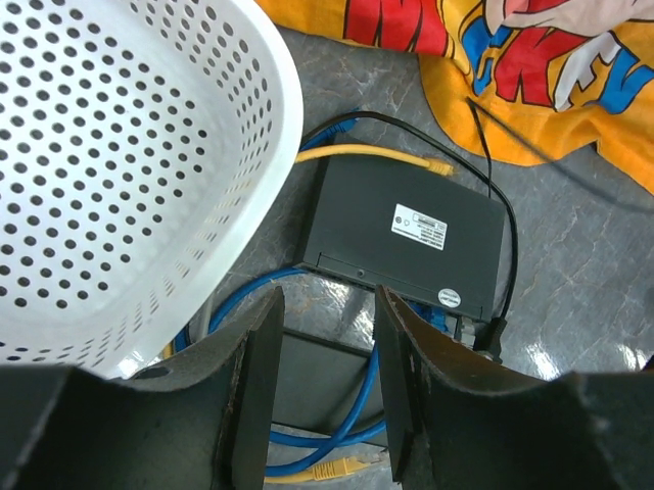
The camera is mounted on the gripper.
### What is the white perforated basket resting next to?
It is next to a black box-shaped device with cables plugged into it.

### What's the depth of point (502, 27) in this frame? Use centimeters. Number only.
31.3

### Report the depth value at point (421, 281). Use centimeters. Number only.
29.1

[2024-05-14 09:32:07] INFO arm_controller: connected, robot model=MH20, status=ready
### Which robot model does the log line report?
MH20

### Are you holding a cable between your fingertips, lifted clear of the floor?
No, nothing is lifted.

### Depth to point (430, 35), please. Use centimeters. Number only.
27.7

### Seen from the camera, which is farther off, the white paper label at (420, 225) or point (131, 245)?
white paper label at (420, 225)

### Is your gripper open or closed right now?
My gripper is open, with a gap between its two fingers.

